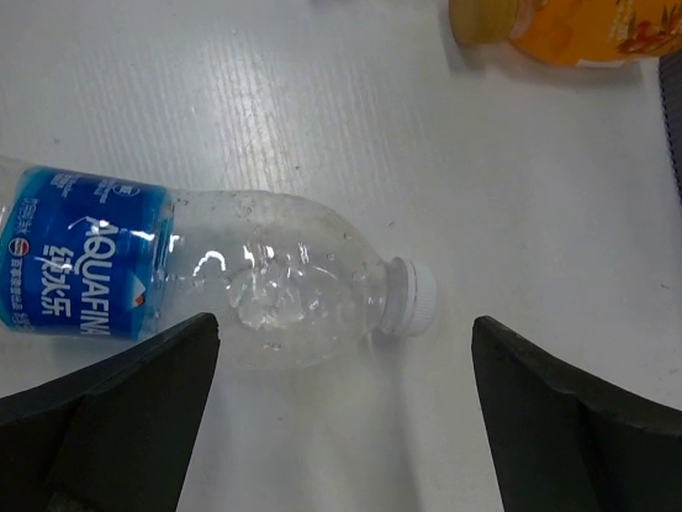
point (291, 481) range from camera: 21.4 cm
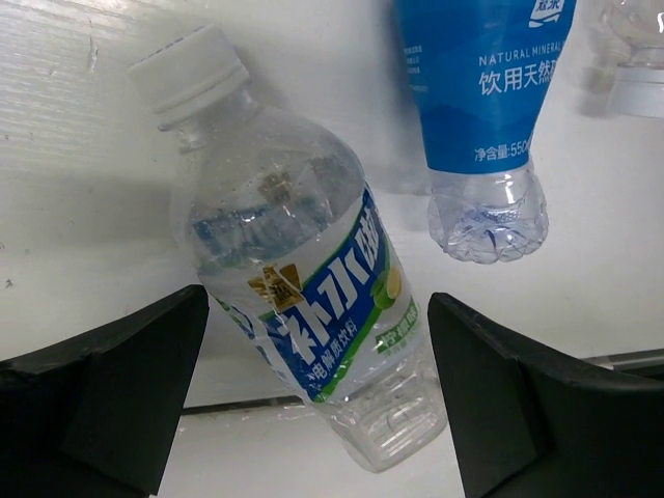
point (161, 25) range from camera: 13.8 cm
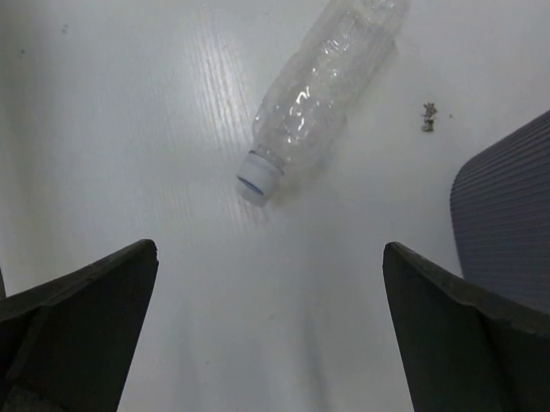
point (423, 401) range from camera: 10.7 cm
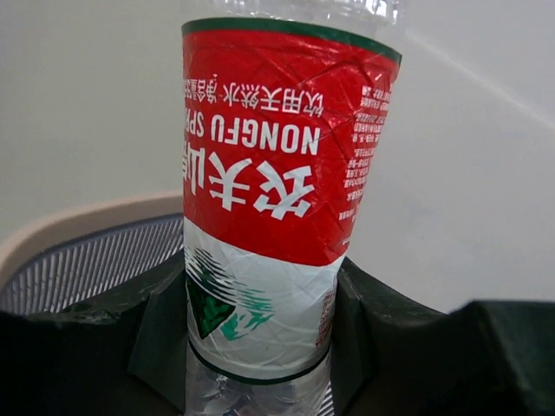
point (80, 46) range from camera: 31.1 cm
